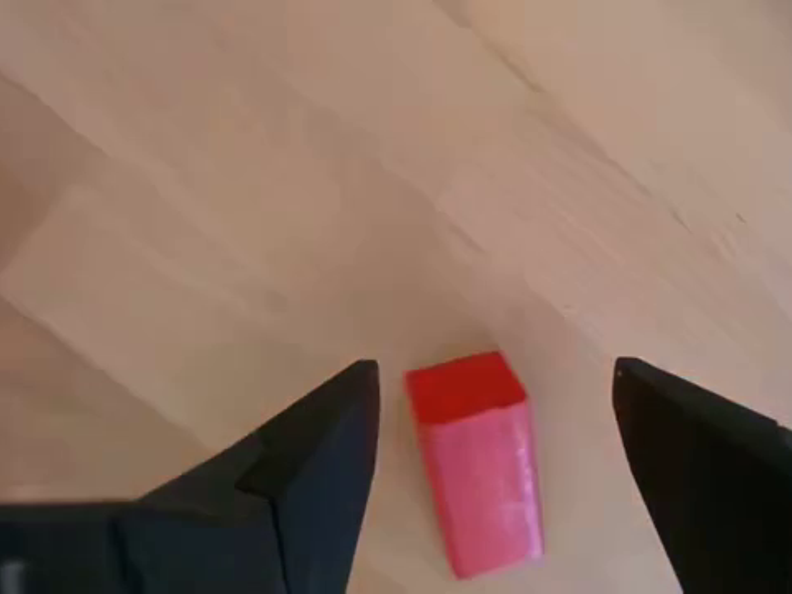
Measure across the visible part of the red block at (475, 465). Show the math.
Real size ~ 2.7 cm
Endpoints: (429, 476), (534, 452)
Size in pixels = sqrt((534 - 429)**2 + (476 - 452)**2) = 108 px
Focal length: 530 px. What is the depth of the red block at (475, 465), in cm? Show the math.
Distance = focal length * real size / size in pixels = 530 * 2.7 / 108 = 13.2 cm
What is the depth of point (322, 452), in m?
0.070
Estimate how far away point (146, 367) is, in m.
0.145
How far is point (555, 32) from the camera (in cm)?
13.9
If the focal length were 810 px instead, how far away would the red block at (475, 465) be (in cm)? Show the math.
Distance = focal length * real size / size in pixels = 810 * 2.7 / 108 = 20.2 cm
